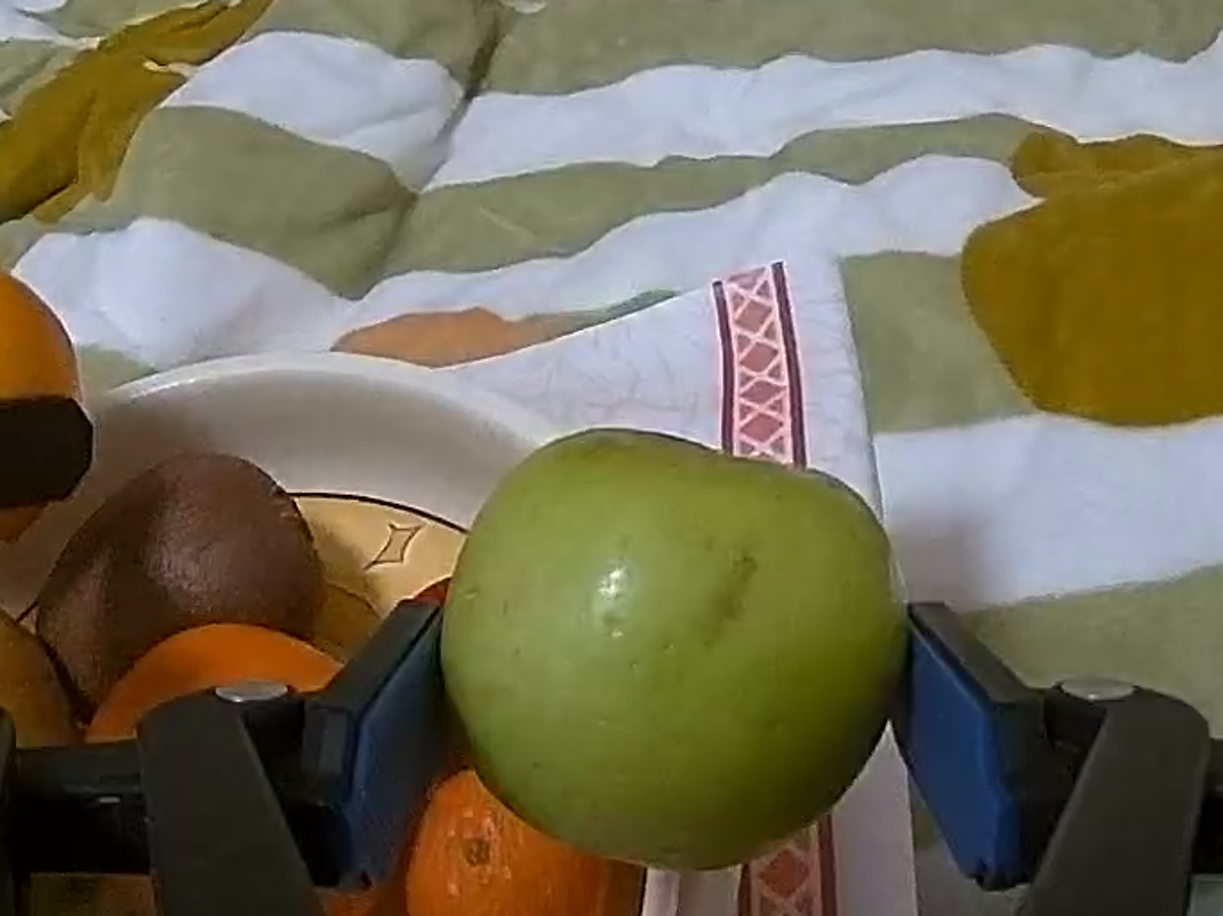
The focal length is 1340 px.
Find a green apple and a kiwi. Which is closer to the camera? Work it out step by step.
Green apple: at (668, 620), depth ≈ 11.8 cm
Kiwi: at (202, 540), depth ≈ 23.8 cm
Comparison: 11.8 < 23.8
Closer to the camera: green apple
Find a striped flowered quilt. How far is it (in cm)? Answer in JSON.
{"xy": [441, 8], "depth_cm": 68.7}
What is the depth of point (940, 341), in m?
0.45
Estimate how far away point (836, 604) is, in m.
0.12
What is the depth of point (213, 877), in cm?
7.1
